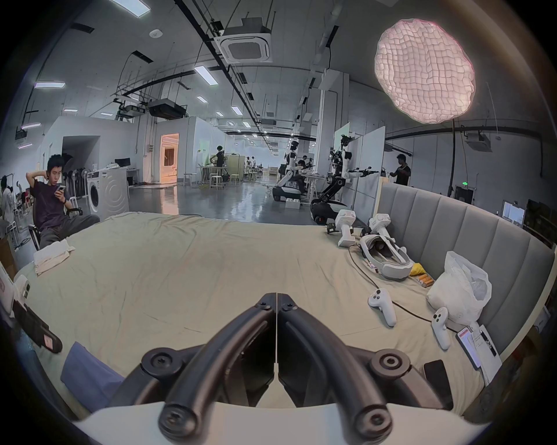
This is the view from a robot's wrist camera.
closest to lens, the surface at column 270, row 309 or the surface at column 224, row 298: The surface at column 270, row 309.
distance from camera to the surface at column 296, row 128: 6.65 m.
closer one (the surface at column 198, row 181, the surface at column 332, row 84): The surface at column 332, row 84.
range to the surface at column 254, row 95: 5.98 m.
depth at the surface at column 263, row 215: 2.93 m.
